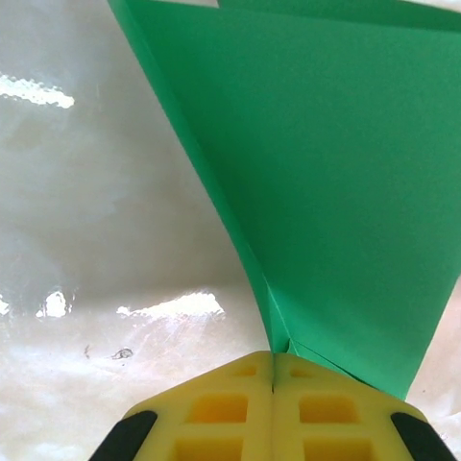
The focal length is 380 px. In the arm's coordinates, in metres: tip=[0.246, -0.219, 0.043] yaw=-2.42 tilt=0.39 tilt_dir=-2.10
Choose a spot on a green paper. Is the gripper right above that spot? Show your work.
Green paper: pixel (349, 130)
Spot straight below the gripper: (239, 310)
Error right in the picture ≈ 0.034 m
Error up in the picture ≈ 0.055 m
Picture right, in the arm's axes = (cos(yaw), sin(yaw)) = (cos(-2.42), sin(-2.42)) = (-0.751, -0.661)
Picture up, in the arm's axes = (-sin(yaw), cos(yaw)) = (0.661, -0.751)
Move = error right × picture right + error up × picture up = 0.034 × (-0.751, -0.661) + 0.055 × (0.661, -0.751) = (0.011, -0.064) m
Goal = tip + move = (0.246, -0.219) + (0.011, -0.064) = (0.257, -0.283) m
Distance to move = √(0.011² + (-0.064)²) = 0.065 m
Lined up (within 0.02 m)? 0.065 ≥ 0.02, so no
